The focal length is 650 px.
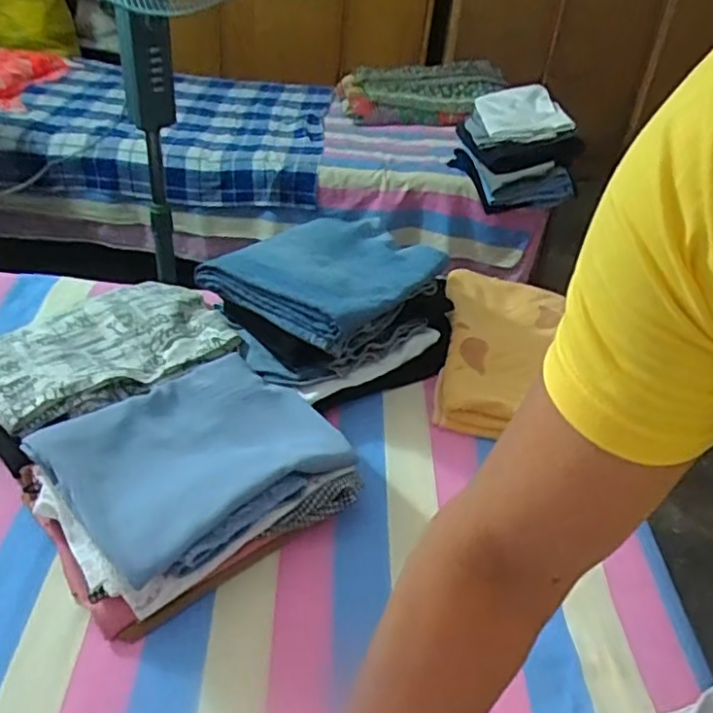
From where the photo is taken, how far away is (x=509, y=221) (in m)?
1.603

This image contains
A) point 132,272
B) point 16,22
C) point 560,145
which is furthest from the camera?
point 16,22

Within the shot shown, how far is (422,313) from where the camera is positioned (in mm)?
848

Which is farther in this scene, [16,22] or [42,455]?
[16,22]

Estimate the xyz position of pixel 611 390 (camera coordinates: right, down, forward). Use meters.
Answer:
(0.097, 0.013, 0.248)

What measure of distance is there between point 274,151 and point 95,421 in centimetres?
110.4

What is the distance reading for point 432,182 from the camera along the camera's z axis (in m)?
1.571

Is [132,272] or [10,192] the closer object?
[10,192]

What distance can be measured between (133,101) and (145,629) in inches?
36.81

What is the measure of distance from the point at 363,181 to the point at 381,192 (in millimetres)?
52

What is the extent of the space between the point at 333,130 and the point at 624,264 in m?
1.667

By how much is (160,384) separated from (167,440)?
0.299 ft

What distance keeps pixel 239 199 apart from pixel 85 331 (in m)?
0.840

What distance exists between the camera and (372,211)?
1509 mm

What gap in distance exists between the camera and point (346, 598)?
24.63 inches

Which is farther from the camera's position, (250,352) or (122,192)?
(122,192)

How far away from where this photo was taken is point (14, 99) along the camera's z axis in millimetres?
1672

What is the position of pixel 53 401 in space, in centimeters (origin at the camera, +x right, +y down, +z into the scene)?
(-31.6, 4.7, 67.8)

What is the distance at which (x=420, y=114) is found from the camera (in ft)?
6.017

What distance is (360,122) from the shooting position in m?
1.827

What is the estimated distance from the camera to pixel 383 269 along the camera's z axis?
0.836 m

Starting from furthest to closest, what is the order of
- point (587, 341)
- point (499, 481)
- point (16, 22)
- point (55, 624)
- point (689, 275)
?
1. point (16, 22)
2. point (55, 624)
3. point (499, 481)
4. point (587, 341)
5. point (689, 275)

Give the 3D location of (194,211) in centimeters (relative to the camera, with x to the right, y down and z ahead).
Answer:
(-38.9, -34.9, 156.0)
